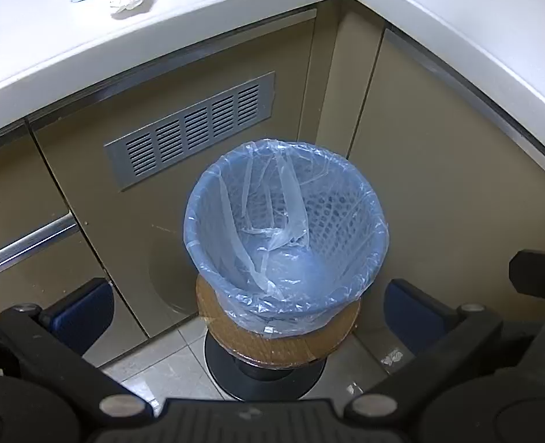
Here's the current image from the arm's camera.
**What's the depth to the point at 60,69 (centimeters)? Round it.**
I'd estimate 30 centimeters.

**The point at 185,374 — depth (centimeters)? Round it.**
Its depth is about 97 centimeters.

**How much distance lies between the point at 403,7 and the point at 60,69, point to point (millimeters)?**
Roughly 335 millimeters in a straight line.

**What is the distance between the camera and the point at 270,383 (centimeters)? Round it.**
I'd say 93 centimeters.

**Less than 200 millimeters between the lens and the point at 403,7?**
no

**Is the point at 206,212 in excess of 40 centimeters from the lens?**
yes

